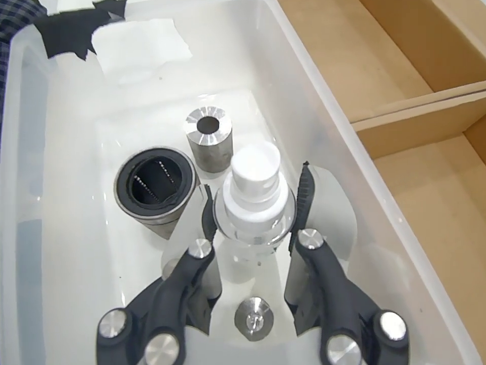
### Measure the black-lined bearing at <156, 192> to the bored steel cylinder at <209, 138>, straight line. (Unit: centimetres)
Roughly 6.0cm

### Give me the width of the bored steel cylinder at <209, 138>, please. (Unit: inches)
Roughly 1.3in

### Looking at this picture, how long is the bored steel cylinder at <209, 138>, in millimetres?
Roughly 57mm

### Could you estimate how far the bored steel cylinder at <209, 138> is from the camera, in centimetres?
Roughly 18.8cm

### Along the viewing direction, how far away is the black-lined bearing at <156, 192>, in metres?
Roughly 0.192m

